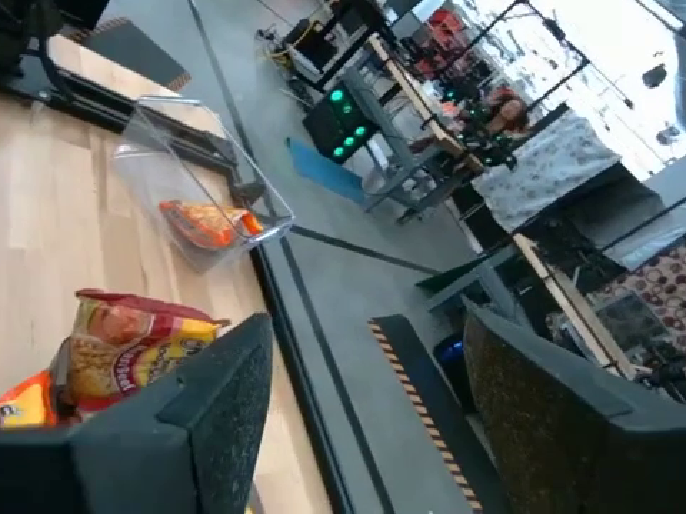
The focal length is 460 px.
* **measured depth of the point at x=29, y=180 (feet):** 1.7
* **the point at x=553, y=293 camera depth (feet):** 9.2
* **depth reading for the point at x=635, y=66 (feet):** 12.9
* **the point at x=346, y=339 observed depth (feet):** 7.9
* **the point at x=376, y=57 observed depth (feet):** 13.1
* **farther one between the point at x=145, y=360 and the point at x=396, y=386:** point at x=396, y=386
